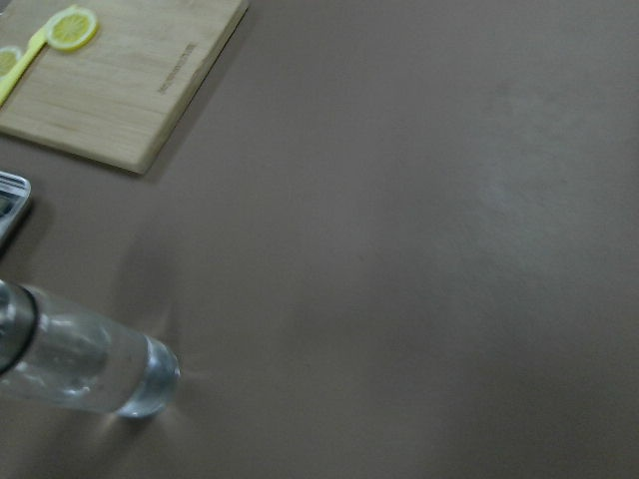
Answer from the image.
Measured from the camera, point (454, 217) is 14.8 inches away.
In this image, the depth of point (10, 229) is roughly 17.2 inches.
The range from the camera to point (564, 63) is 16.4 inches.
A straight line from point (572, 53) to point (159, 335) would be 17.4 inches long.
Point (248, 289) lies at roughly 15.1 inches from the camera.
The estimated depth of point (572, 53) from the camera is 16.6 inches.
